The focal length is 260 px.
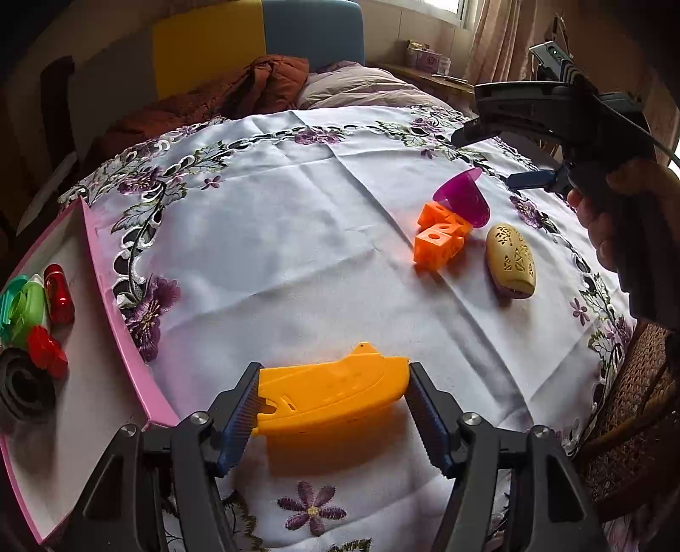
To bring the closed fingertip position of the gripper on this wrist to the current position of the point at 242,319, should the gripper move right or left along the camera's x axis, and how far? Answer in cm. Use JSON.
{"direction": "left", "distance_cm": 5.2}

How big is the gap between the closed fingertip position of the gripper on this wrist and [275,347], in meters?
0.032

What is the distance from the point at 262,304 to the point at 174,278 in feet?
0.230

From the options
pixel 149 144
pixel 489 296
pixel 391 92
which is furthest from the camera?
pixel 391 92

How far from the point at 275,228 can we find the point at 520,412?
209 millimetres

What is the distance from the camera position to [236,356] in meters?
0.129

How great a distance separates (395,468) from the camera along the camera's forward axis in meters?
0.102

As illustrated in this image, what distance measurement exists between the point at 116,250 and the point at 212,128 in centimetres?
26.0

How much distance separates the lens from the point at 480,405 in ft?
0.394

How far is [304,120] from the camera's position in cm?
32.3

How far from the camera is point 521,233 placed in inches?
8.51

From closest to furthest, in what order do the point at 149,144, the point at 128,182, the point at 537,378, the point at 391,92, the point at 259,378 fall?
the point at 259,378
the point at 537,378
the point at 128,182
the point at 149,144
the point at 391,92

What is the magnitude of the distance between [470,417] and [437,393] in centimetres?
1.8

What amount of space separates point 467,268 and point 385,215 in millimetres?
78

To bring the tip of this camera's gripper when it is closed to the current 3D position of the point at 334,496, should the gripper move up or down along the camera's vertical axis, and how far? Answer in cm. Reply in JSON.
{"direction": "down", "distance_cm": 5.5}

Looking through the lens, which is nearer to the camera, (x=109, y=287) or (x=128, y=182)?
(x=109, y=287)

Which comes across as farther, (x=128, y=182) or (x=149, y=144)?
(x=149, y=144)

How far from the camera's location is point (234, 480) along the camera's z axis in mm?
93

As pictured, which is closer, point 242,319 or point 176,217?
point 242,319

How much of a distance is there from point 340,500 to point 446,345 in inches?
4.01

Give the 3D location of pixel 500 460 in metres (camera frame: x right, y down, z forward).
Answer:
(0.052, 0.051, 0.057)

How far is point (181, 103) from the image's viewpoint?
19.06 inches

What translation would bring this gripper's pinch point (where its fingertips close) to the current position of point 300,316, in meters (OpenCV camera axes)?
(-0.019, -0.024, 0.015)

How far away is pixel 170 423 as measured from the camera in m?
0.090

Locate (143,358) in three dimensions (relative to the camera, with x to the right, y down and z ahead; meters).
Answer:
(-0.120, 0.039, 0.129)

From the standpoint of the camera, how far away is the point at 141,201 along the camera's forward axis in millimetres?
210

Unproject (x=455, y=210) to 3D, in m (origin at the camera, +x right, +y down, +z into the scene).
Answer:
(0.101, -0.072, 0.193)
